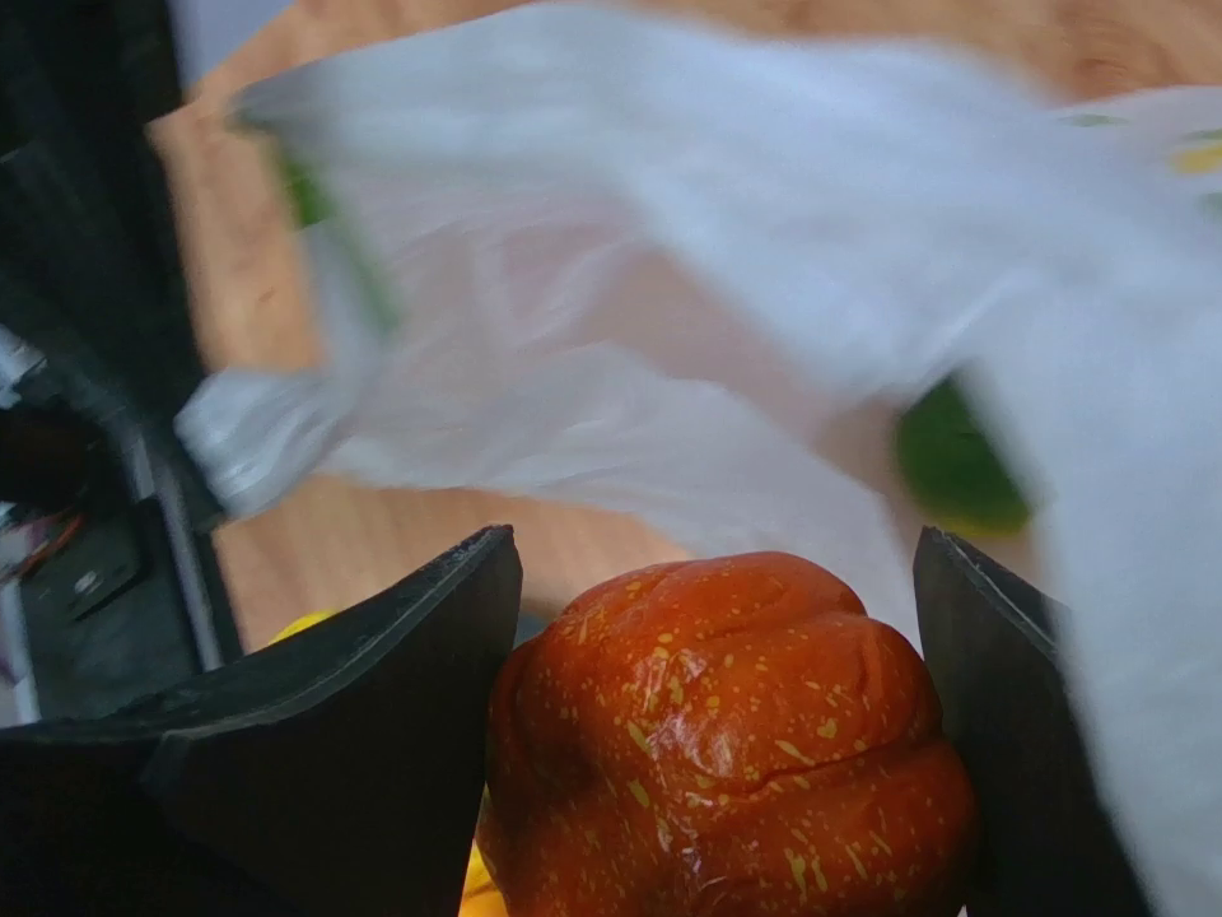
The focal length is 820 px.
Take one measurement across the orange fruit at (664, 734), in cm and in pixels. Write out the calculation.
Real size ≈ 6.6 cm
Edge pixels: (489, 734), (942, 734)
Size in pixels = 942 - 489 = 453 px
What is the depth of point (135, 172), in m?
0.119
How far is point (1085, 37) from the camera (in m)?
0.400
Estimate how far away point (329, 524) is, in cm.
47.7
